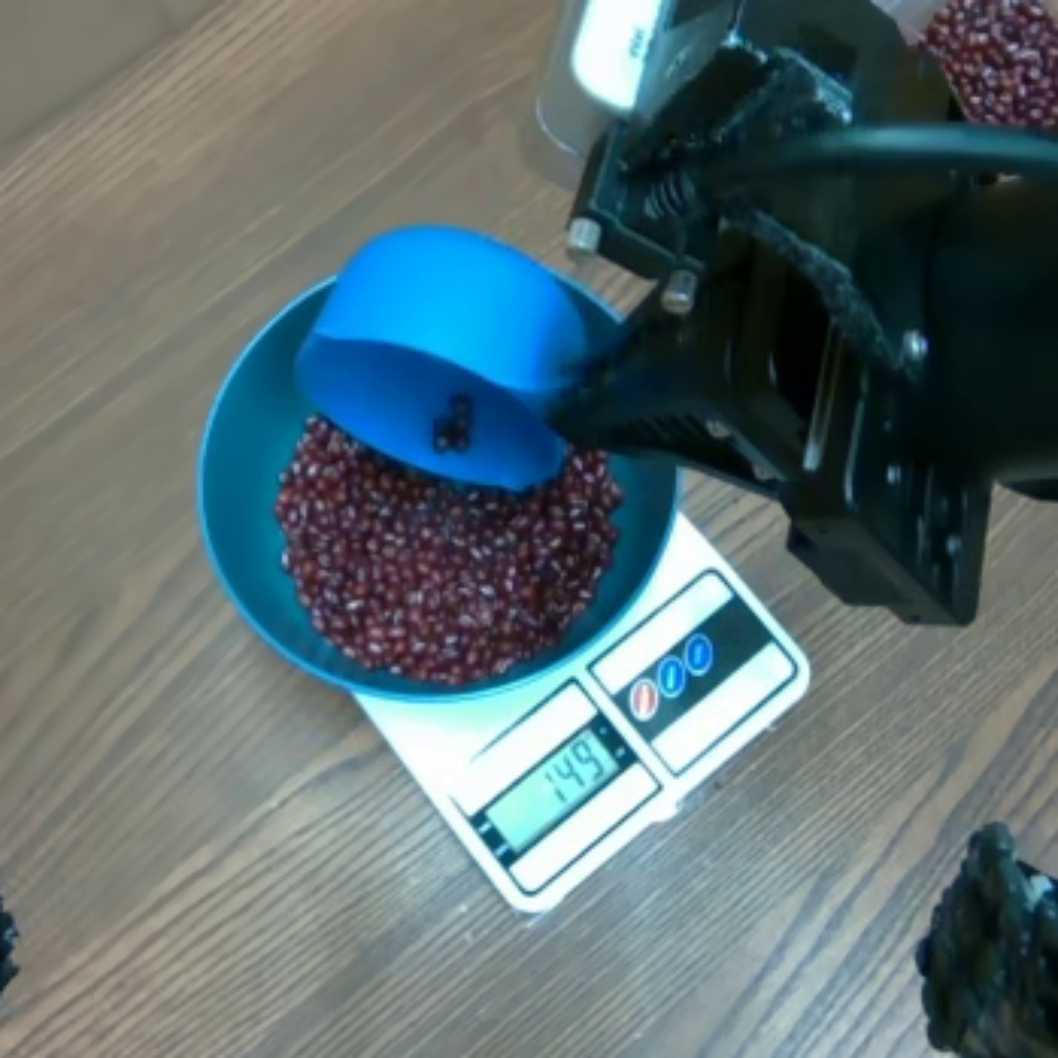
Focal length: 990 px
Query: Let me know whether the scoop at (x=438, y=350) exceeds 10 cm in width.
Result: no
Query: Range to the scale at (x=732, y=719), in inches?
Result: Depth: 15.4 in.
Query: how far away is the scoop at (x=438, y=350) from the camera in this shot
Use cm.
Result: Maybe 26.0 cm.
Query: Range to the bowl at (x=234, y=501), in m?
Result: 0.361 m, roughly.
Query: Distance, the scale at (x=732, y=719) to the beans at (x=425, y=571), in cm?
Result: Estimated: 13.5 cm.
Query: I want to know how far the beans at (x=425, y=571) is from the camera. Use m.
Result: It's 0.379 m away.
